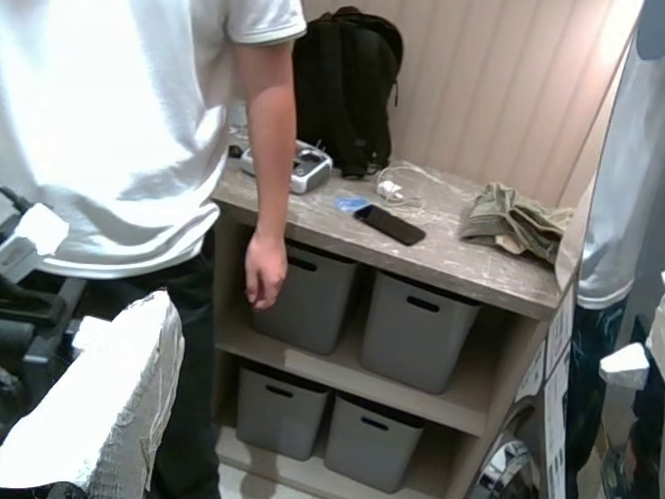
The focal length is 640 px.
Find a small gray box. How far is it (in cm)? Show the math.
Position in the image: (374, 431)
Endpoints: (330, 429), (409, 457)
Apparent size = sqrt((409 - 330)**2 + (457 - 429)**2) = 84 px
Actual size ~ 22.8 cm
Depth = focal length * actual size / apparent size = 640 * 22.8 / 84 = 173.7 cm
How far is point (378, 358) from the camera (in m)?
1.597
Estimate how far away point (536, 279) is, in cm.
133.1
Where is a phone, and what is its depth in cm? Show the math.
Position in the image: (369, 213)
Endpoints: (360, 208), (419, 240)
Apparent size = sqrt((419 - 360)**2 + (240 - 208)**2) = 67 px
Actual size ~ 15.2 cm
Depth = focal length * actual size / apparent size = 640 * 15.2 / 67 = 145.2 cm
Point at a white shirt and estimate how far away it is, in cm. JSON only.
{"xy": [94, 68], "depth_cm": 76.3}
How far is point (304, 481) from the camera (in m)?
1.802
